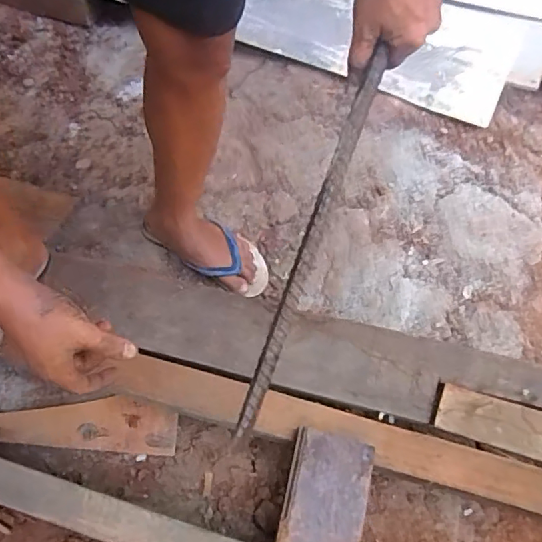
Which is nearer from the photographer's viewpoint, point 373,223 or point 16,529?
point 16,529

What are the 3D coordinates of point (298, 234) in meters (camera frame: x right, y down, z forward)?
(0.053, -0.071, 1.110)

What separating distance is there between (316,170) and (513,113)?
1.654 feet

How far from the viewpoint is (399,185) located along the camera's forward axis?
1126 millimetres

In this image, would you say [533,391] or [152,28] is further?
[533,391]

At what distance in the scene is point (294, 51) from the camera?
129.1 centimetres

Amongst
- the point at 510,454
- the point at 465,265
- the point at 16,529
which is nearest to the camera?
the point at 510,454

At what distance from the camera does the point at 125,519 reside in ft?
2.207

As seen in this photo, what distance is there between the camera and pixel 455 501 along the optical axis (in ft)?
2.822

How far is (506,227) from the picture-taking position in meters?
1.103

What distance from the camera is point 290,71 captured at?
4.244 ft

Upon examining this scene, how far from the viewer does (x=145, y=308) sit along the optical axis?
850mm

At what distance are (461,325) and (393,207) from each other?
0.269m

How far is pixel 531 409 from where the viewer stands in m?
0.732

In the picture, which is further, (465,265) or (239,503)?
(465,265)

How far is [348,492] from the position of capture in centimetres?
65.5

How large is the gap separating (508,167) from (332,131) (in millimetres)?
386

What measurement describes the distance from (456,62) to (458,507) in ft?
3.096

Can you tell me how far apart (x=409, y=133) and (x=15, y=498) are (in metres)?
1.028

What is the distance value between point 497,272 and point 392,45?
645mm

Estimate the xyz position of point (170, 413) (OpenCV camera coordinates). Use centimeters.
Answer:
(-16.7, 23.8, 85.7)

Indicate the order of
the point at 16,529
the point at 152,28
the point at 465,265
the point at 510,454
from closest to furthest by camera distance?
the point at 152,28 < the point at 510,454 < the point at 16,529 < the point at 465,265

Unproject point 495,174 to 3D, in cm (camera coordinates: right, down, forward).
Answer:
(47.0, -19.9, 120.7)
